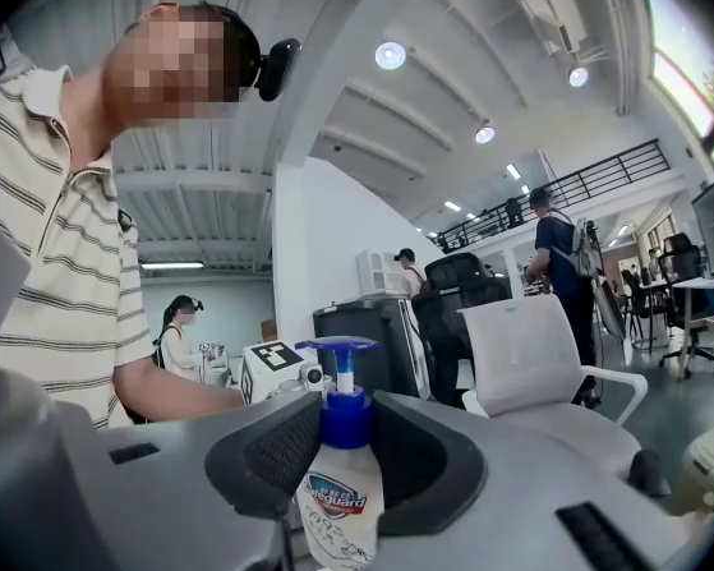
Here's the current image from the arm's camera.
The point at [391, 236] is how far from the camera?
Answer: Approximately 3.3 m.
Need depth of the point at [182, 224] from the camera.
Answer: Approximately 2.2 m.
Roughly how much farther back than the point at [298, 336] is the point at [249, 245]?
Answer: Approximately 2.0 m.
